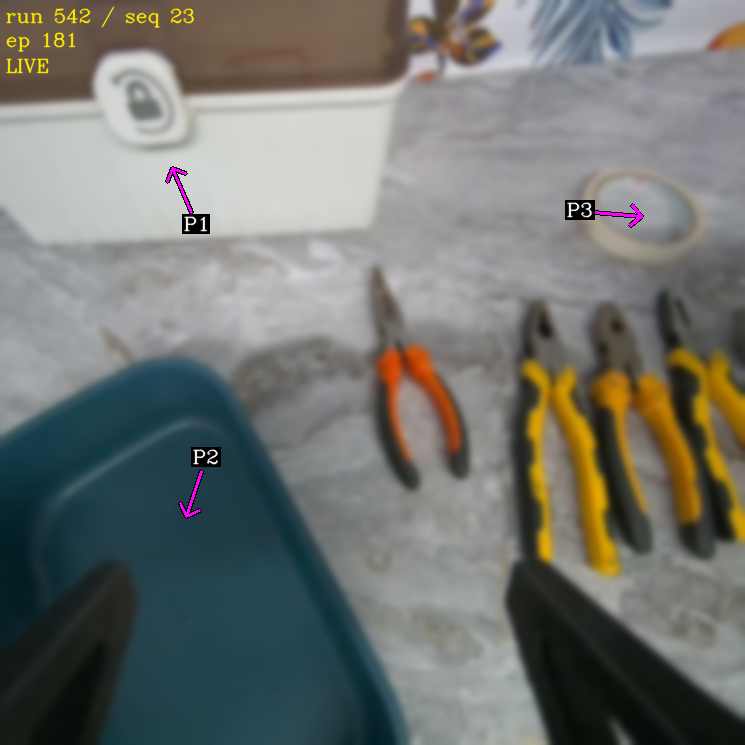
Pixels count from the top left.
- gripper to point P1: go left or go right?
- left
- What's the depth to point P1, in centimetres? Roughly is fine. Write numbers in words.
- thirty centimetres
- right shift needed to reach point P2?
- no
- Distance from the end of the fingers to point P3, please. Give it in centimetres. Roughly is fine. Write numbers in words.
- forty-four centimetres
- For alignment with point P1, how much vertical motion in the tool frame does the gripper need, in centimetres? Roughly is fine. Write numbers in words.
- up six centimetres
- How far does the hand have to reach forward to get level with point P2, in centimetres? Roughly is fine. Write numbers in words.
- thirteen centimetres
